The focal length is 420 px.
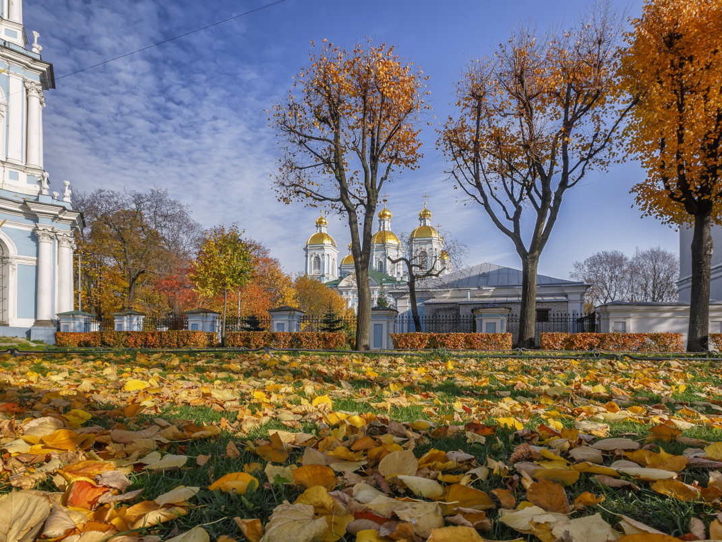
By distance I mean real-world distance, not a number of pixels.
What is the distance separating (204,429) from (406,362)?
485 centimetres

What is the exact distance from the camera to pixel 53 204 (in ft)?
59.3

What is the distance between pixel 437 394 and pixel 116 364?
4551 millimetres

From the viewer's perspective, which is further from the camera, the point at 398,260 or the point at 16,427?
the point at 398,260

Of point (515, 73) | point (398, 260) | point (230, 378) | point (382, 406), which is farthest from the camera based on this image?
point (398, 260)

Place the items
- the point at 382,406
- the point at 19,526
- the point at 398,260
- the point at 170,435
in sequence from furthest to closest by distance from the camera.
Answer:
the point at 398,260
the point at 382,406
the point at 170,435
the point at 19,526

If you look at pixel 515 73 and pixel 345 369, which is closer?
pixel 345 369

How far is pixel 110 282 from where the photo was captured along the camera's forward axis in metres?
29.6

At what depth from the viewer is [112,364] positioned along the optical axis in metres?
5.60

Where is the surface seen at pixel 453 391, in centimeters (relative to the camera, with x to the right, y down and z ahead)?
(79, 104, 369)

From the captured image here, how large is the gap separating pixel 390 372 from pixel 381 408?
224 centimetres

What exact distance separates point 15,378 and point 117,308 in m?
30.1

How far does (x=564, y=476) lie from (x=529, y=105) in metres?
14.1

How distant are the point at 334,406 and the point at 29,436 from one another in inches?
65.9

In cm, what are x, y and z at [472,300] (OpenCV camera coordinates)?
(660, 176, 2546)

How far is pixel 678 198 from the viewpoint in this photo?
11.7 meters

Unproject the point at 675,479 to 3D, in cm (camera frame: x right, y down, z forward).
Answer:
(99, 66, 138)

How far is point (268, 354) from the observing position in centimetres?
675

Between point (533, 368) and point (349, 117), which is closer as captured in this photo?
point (533, 368)

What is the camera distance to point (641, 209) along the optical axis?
13137 mm

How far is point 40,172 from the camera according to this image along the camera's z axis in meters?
18.4

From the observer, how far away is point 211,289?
21.2 metres

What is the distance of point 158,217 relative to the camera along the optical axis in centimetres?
3032
